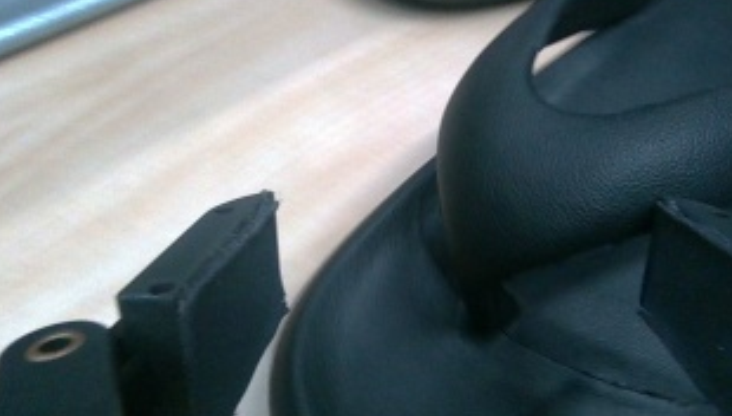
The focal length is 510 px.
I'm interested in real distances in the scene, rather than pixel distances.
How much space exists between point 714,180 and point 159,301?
0.105 m

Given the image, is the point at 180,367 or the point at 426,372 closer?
the point at 180,367

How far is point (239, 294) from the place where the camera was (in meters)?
0.081

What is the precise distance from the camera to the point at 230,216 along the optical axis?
90 millimetres

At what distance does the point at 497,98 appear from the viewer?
0.377 ft

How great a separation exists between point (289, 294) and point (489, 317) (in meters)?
0.055

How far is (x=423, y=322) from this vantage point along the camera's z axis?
130 millimetres

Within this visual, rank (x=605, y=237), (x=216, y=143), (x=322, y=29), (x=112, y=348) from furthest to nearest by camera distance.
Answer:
(x=322, y=29), (x=216, y=143), (x=605, y=237), (x=112, y=348)

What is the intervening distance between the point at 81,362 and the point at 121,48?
0.606ft

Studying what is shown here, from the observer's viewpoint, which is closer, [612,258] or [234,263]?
[234,263]

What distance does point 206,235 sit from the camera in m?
0.084

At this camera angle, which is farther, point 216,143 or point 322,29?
point 322,29

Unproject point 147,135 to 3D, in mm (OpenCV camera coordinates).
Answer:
(-76, -25, 188)

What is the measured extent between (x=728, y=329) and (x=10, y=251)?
18.8 cm

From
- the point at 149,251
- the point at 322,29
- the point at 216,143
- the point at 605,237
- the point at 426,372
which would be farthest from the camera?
the point at 322,29

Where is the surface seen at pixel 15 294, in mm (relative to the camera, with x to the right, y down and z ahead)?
(-101, 25, 159)

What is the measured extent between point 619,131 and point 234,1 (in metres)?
0.181

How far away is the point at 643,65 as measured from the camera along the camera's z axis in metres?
0.180

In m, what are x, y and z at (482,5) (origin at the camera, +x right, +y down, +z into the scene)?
(0.049, -0.085, 0.211)

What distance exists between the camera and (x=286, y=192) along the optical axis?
170 millimetres

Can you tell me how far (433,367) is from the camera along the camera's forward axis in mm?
121

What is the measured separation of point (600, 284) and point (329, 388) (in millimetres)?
72

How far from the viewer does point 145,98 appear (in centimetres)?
19.9
